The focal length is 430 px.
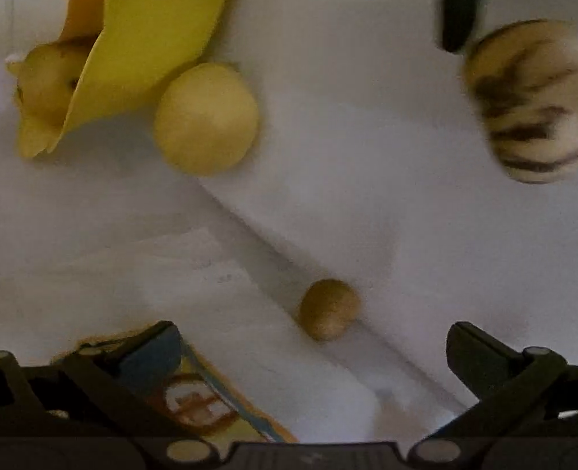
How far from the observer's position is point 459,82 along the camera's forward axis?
0.160 meters

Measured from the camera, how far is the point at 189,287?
22.5 cm

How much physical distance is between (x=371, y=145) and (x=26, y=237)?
196 millimetres

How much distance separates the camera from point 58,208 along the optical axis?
242mm

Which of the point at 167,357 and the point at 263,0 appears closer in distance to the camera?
the point at 167,357

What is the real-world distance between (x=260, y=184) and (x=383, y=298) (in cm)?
9.7

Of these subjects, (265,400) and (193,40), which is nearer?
(265,400)

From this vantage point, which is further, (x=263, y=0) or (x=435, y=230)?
(x=263, y=0)

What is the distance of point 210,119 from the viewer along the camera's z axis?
22.7cm

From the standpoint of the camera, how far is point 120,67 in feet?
0.647

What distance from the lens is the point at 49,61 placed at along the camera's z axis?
0.208m

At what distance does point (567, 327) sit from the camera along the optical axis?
0.483ft

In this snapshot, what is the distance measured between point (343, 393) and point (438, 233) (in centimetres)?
8.8

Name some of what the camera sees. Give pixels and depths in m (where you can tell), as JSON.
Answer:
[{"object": "small brown fruit", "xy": [328, 307], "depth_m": 0.210}, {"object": "striped fruit", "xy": [539, 100]}]

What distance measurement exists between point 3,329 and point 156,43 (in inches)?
6.54

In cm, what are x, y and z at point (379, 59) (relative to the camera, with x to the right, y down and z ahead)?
(4.1, -8.1, 18.2)

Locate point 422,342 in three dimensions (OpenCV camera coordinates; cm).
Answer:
(6.5, 5.3, 19.7)

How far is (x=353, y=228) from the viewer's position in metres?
0.212
